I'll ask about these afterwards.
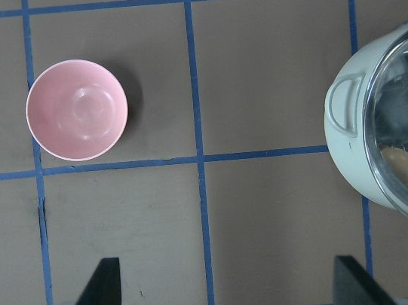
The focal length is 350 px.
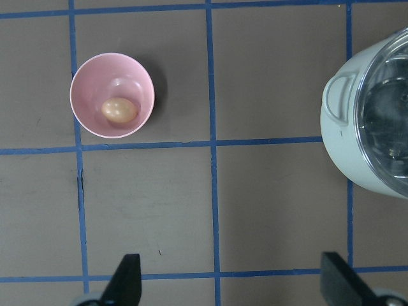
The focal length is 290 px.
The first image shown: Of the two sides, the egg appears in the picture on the right.
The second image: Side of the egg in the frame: left.
